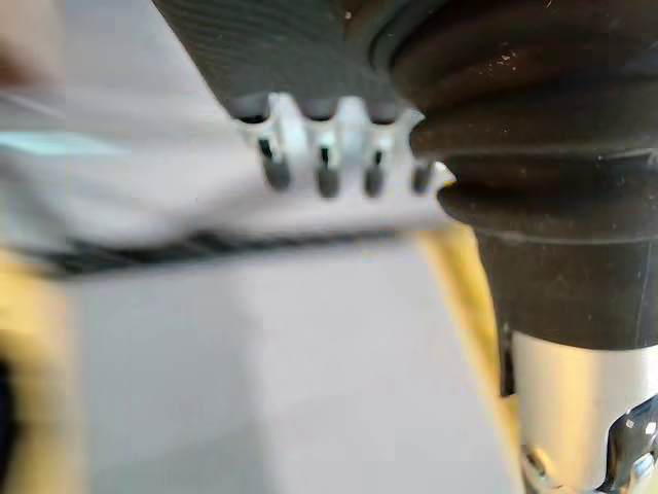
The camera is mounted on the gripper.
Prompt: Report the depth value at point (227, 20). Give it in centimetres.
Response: 7.3 centimetres

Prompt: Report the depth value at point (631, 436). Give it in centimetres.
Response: 6.6 centimetres

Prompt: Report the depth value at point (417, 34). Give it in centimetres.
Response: 6.1 centimetres

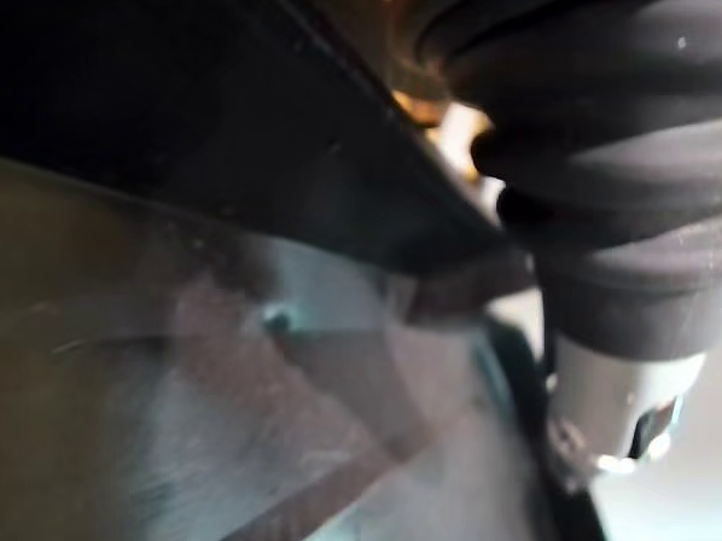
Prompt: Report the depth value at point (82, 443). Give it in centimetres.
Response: 6.5 centimetres

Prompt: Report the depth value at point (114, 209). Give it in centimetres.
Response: 8.2 centimetres

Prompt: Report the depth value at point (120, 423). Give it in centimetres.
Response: 7.0 centimetres

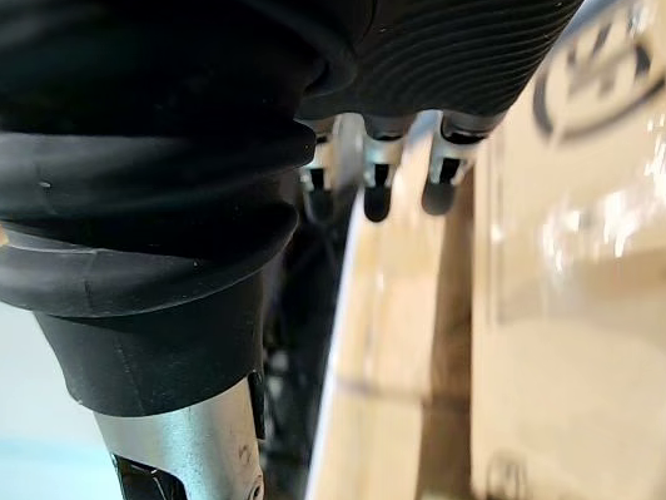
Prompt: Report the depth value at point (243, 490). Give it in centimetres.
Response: 9.6 centimetres

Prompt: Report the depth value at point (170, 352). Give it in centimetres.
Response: 6.7 centimetres

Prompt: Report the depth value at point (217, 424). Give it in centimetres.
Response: 8.0 centimetres

